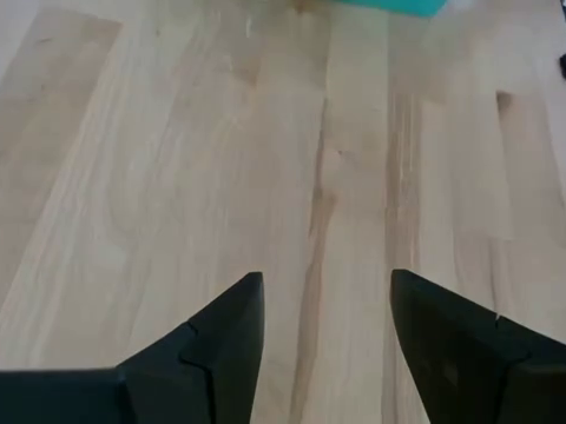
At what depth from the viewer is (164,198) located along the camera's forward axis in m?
0.211

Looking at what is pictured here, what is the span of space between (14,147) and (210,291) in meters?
0.129

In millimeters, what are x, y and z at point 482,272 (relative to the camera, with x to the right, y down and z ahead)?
(125, 38, 235)

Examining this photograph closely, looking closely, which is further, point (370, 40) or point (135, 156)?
point (370, 40)

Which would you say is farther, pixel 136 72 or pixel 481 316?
pixel 136 72

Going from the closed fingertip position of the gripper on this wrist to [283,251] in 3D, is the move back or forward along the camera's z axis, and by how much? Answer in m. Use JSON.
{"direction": "forward", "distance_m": 0.104}

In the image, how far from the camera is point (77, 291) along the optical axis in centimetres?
18.3

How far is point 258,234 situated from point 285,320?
0.049 metres

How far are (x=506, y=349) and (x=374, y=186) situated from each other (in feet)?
0.614

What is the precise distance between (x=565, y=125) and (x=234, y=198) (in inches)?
11.02

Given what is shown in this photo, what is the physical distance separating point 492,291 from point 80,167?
25.0cm

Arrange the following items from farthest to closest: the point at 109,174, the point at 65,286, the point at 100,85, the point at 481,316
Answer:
the point at 100,85
the point at 109,174
the point at 65,286
the point at 481,316

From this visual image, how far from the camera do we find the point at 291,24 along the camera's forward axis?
28.4cm

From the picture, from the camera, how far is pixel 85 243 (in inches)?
7.59

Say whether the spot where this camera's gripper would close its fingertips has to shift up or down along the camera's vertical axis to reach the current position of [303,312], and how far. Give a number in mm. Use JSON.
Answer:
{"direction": "down", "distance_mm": 33}

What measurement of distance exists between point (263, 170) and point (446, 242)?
123 mm

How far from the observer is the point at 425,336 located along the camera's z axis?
8.3 cm

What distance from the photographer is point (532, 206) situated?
0.867 ft

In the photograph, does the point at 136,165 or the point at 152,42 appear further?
the point at 152,42

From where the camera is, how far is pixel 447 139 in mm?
272

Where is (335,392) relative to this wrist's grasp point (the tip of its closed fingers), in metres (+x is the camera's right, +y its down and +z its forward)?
(0.014, 0.070, 0.080)

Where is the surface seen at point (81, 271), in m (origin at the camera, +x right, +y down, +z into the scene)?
(-0.098, 0.029, 0.187)

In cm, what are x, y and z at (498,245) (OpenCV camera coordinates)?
(14.0, 2.2, 24.5)

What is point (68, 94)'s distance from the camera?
0.223 metres

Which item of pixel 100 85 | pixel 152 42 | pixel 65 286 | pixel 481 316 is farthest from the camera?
pixel 152 42

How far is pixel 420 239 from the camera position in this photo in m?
0.235

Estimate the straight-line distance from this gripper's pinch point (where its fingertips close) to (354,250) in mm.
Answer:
117
